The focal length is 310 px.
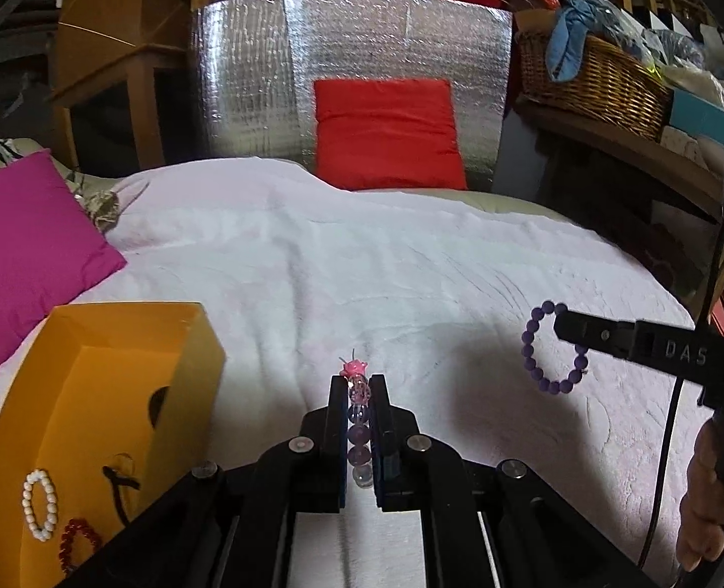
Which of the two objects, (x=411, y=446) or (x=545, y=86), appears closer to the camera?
(x=411, y=446)

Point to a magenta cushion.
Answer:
[16,256]

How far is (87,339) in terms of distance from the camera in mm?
230

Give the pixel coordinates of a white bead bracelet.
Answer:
[41, 503]

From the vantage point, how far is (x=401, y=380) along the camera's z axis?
0.236 metres

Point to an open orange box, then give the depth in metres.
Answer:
(100,412), 0.182 metres

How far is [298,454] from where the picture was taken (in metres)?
0.073

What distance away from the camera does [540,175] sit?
3.226 feet

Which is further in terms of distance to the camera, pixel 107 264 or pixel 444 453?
pixel 107 264

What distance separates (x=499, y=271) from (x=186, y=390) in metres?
0.362

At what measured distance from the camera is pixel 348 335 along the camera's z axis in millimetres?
276

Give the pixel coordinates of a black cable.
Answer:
(665,442)

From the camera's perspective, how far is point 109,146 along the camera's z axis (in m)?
0.619

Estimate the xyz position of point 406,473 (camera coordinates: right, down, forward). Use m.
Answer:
(0.012, 0.047, 0.072)

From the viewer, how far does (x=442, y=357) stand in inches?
10.01

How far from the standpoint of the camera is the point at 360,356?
0.255 meters

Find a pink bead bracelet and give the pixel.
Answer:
[357, 402]

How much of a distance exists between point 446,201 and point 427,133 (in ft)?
0.984

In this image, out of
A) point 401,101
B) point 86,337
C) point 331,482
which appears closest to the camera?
point 331,482

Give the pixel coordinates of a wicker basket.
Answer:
(599, 80)

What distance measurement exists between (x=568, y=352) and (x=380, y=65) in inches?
35.52

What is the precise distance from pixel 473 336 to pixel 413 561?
20.0 cm

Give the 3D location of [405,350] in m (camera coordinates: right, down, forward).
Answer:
(0.037, 0.048, 0.260)
